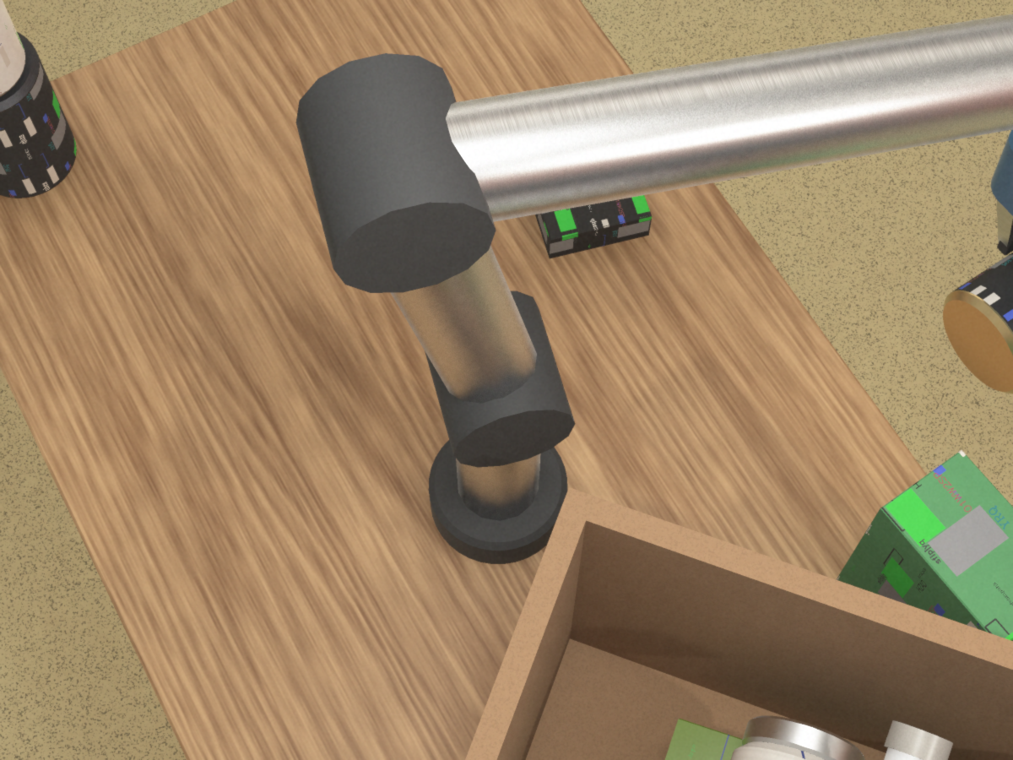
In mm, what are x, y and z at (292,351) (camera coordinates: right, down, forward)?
(-147, -19, 1079)

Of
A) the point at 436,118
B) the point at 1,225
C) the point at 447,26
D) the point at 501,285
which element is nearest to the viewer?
the point at 436,118

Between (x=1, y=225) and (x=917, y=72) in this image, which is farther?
(x=1, y=225)

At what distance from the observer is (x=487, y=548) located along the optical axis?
985 mm

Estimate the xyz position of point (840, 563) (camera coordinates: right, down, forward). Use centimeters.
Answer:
(21.6, 11.9, 101.4)

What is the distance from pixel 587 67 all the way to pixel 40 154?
1.324 ft

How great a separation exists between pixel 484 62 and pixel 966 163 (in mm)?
920

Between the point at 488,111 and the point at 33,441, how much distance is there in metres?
1.229

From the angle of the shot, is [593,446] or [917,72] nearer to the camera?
[917,72]

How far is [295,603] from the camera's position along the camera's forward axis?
1.002 m

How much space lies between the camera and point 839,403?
1063 mm

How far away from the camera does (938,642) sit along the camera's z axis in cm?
76.7

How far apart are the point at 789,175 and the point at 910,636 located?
1190 mm

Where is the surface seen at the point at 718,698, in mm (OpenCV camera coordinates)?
(132, 198, 974)

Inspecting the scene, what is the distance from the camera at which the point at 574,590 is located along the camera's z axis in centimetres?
88.4

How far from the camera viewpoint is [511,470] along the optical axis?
0.918 m

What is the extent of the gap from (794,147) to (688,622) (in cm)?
31.0

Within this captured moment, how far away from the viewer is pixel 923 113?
68.7 centimetres

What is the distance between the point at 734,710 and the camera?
0.970 meters

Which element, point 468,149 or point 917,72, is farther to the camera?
point 917,72

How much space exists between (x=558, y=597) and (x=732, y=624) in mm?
121

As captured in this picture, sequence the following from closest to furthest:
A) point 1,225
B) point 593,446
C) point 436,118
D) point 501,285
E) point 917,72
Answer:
1. point 436,118
2. point 917,72
3. point 501,285
4. point 593,446
5. point 1,225

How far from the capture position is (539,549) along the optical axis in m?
1.009
